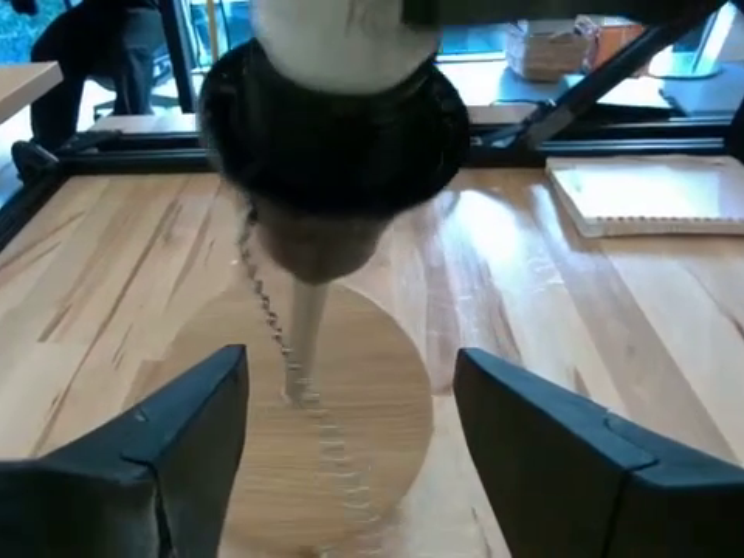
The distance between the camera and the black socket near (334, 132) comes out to 11.7 centimeters.
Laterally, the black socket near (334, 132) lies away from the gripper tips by 0.2 centimeters left.
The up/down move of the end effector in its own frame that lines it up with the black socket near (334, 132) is 4.8 centimeters up.
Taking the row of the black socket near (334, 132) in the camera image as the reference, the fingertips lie below it.
